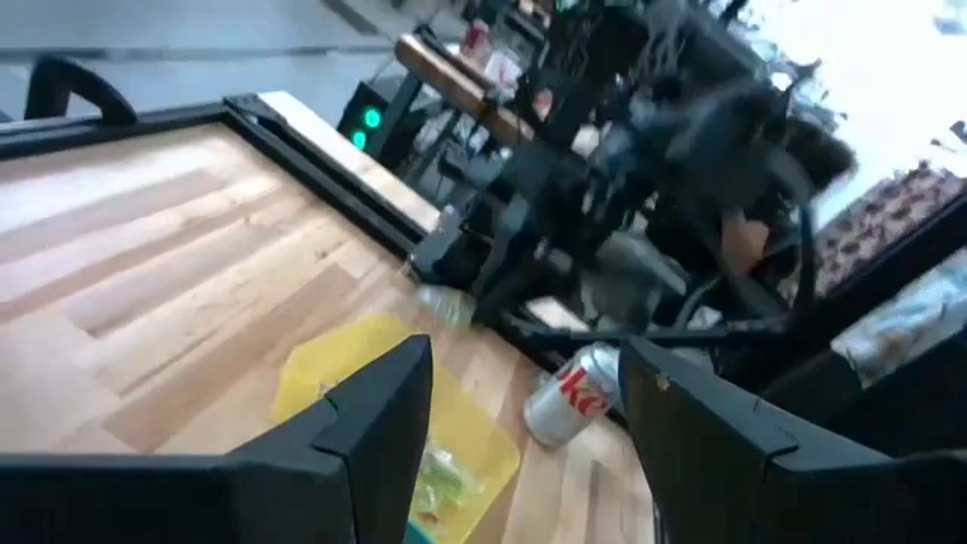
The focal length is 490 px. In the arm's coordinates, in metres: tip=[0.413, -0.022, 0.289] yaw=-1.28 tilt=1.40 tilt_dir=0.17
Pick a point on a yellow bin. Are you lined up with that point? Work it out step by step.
Yellow bin: pixel (334, 354)
Going straight down, the gripper lands: below the picture
Offset right in the picture ≈ -0.002 m
Offset up in the picture ≈ 0.244 m
Picture right, in the arm's axes = (cos(yaw), sin(yaw)) = (cos(-1.28), sin(-1.28)) = (0.287, -0.958)
Picture up, in the arm's axes = (-sin(yaw), cos(yaw)) = (0.958, 0.287)
Move = offset right × picture right + offset up × picture up = -0.002 × (0.287, -0.958) + 0.244 × (0.958, 0.287) = (0.233, 0.072) m
New position = tip + move = (0.413, -0.022) + (0.233, 0.072) = (0.646, 0.050) m
Length of the move = √(0.233² + 0.072²) = 0.244 m
Lined up (within 0.02 m)? 0.244 ≥ 0.02, so no
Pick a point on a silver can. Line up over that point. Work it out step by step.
Silver can: pixel (576, 395)
Going straight down, the gripper lands: below the picture
Offset right in the picture ≈ 0.237 m
Offset up in the picture ≈ 0.287 m
Picture right, in the arm's axes = (cos(yaw), sin(yaw)) = (cos(-1.28), sin(-1.28)) = (0.287, -0.958)
Picture up, in the arm's axes = (-sin(yaw), cos(yaw)) = (0.958, 0.287)
Move = offset right × picture right + offset up × picture up = 0.237 × (0.287, -0.958) + 0.287 × (0.958, 0.287) = (0.343, -0.145) m
New position = tip + move = (0.413, -0.022) + (0.343, -0.145) = (0.756, -0.167) m
Length of the move = √(0.343² + (-0.145)²) = 0.372 m
Lined up before moving (within 0.02 m)? 0.372 ≥ 0.02, so no
